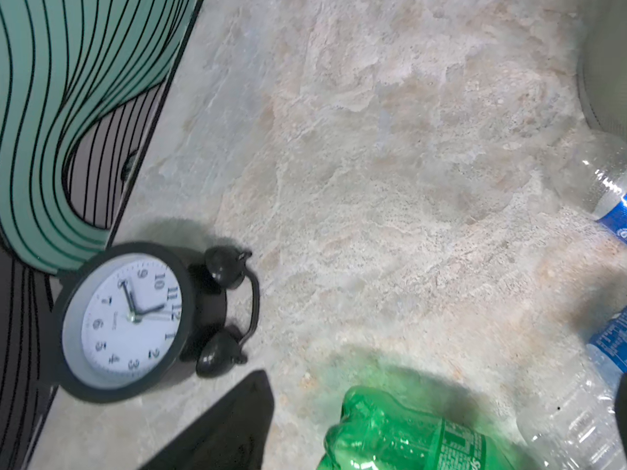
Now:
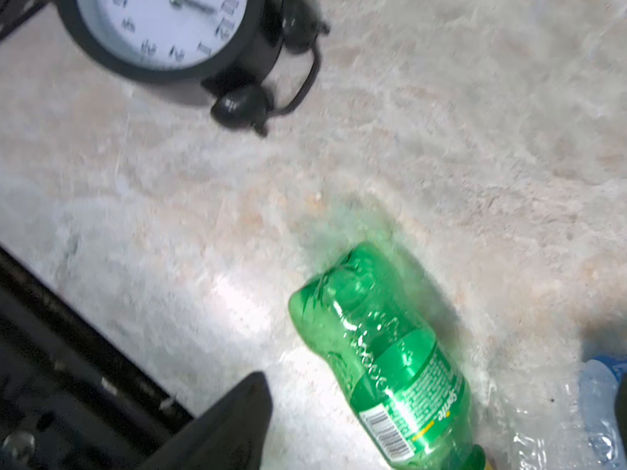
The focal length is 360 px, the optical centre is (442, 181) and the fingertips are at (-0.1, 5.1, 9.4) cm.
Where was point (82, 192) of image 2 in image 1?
out of view
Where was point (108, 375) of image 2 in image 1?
out of view
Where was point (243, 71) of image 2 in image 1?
[205, 327]
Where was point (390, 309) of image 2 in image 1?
[405, 426]
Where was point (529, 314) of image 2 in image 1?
[520, 344]
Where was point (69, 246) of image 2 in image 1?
out of view
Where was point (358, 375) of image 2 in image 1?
out of view
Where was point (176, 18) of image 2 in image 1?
[142, 329]
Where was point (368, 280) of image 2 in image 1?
[378, 413]
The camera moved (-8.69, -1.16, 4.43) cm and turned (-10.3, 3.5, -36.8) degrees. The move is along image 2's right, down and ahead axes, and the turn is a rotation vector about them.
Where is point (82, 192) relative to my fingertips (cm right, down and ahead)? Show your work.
Same point in image 1: out of view, so can't triangulate
Depth by eye ≈ 21.9 cm
Right of the camera = (x - centre x) * depth / focal length = (82 - 442) * 21.9 / 360 = -21.9 cm
Down from the camera = (y - centre y) * depth / focal length = (192 - 181) * 21.9 / 360 = 0.7 cm
Offset = (right, down, depth) - fingertips = (-21.9, 0.7, 21.9) - (-0.1, 5.1, 9.4) = (-21.8, -4.4, 12.5) cm
If I closed now, would that point be between the fingertips? no
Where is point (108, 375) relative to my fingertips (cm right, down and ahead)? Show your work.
Same point in image 1: out of view, so can't triangulate
Depth by eye ≈ 21.5 cm
Right of the camera ≈ -20.0 cm
Down from the camera ≈ 10.8 cm
Offset = (right, down, depth) - fingertips = (-20.0, 10.8, 21.5) - (-0.1, 5.1, 9.4) = (-19.9, 5.7, 12.1) cm
If I closed now, would that point be between the fingertips? no
